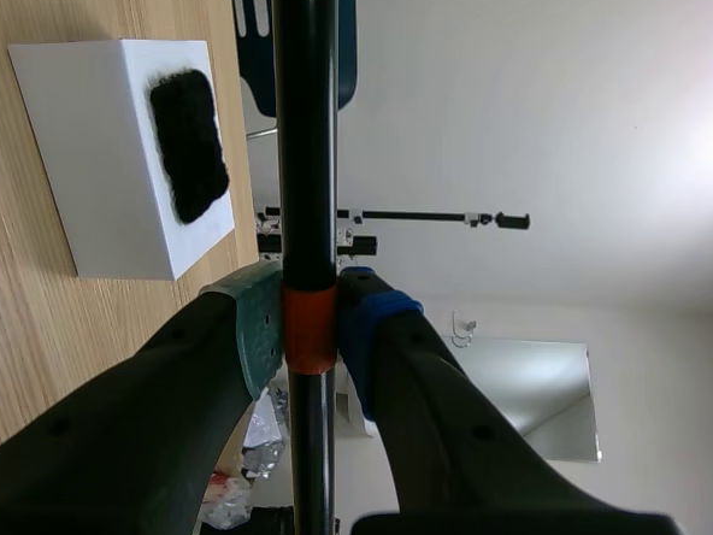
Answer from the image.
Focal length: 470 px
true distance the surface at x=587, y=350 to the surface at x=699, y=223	0.97m
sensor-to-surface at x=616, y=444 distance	2.40m
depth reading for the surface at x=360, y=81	1.44m
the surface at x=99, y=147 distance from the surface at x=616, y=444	2.77m
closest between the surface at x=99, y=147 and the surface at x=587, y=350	The surface at x=99, y=147
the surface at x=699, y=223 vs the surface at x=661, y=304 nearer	The surface at x=699, y=223
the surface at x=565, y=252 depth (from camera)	2.19m
